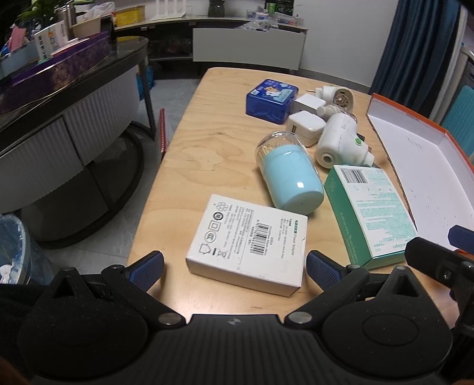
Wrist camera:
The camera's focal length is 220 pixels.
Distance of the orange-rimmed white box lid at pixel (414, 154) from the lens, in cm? 28.9 cm
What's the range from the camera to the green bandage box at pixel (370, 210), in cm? 16.4 cm
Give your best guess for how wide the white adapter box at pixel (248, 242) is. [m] 0.075 m
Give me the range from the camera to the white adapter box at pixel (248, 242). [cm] 14.5 cm
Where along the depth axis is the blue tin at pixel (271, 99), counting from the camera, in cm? 27.0 cm
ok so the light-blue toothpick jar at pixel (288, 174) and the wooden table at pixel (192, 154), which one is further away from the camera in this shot the wooden table
